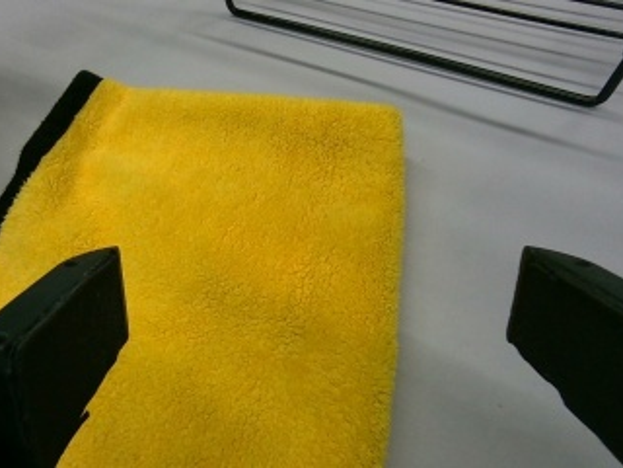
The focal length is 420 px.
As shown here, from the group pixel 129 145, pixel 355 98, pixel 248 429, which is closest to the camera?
pixel 248 429

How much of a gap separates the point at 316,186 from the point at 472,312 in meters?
0.067

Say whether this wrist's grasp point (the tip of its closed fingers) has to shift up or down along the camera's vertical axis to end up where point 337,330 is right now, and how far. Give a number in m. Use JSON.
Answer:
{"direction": "down", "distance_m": 0.022}

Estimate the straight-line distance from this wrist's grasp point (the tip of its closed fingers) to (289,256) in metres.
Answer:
0.027

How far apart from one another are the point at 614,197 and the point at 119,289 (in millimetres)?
171

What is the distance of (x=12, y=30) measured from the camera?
26.1 centimetres

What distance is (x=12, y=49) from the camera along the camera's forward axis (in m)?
0.248

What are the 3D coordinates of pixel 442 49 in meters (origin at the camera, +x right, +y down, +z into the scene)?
(0.066, -0.093, 0.218)

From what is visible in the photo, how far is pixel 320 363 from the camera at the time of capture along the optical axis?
120 millimetres

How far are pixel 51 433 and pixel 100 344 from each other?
0.017m

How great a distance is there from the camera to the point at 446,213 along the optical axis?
16.3 cm

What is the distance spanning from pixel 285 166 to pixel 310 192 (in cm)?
1.4

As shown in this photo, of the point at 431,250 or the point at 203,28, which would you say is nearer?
the point at 431,250

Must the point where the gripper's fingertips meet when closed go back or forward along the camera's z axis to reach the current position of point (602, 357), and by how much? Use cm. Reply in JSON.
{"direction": "back", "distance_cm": 3.9}

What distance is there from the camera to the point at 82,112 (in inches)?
6.82

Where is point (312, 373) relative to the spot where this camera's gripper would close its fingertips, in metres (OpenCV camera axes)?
(0.000, 0.032, 0.006)

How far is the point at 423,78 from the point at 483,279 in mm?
107

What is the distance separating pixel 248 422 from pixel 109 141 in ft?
0.407

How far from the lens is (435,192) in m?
0.168

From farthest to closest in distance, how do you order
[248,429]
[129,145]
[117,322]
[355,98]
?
1. [355,98]
2. [129,145]
3. [248,429]
4. [117,322]

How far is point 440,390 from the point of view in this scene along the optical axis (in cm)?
12.8

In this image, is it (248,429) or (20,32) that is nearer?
(248,429)

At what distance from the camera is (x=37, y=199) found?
15.4 cm

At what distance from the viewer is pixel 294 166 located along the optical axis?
0.156 m

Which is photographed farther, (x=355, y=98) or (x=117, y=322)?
(x=355, y=98)

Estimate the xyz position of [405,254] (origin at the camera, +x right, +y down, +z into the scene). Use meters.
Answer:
(0.033, 0.007, 0.153)

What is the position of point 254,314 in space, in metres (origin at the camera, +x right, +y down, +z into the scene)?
(-0.018, 0.025, 0.129)
